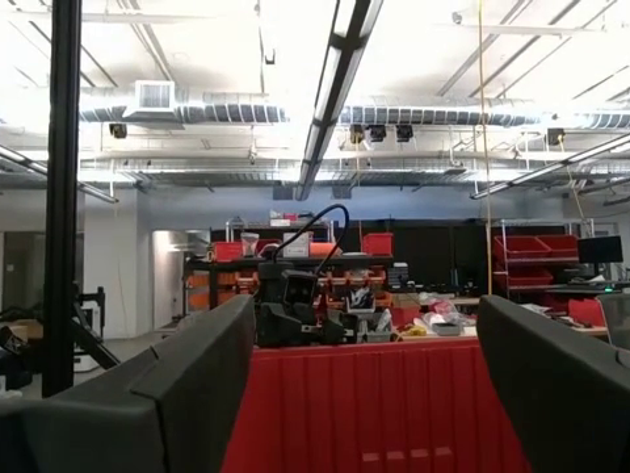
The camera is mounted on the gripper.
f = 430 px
<question>The surface at column 520, row 294 — depth?</question>
<answer>4558 mm</answer>
<question>Given the surface at column 223, row 29 and the surface at column 53, row 130, return the one farther from the camera.</question>
<answer>the surface at column 223, row 29</answer>
<question>distance from camera to the surface at column 131, row 400?</question>
<answer>57 mm</answer>
<question>Which is farther away in this picture, the surface at column 223, row 364 or the surface at column 502, row 448?</question>
<answer>the surface at column 502, row 448</answer>
<question>In this picture, how far from the camera is the surface at column 167, row 42?</question>
<answer>3651 mm</answer>
<question>Distance between the surface at column 53, row 130 and the surface at column 502, row 448 please</question>
<answer>841 mm</answer>
<question>How far is the surface at column 131, row 400 from the surface at column 223, row 29?</question>
<answer>3869 mm</answer>
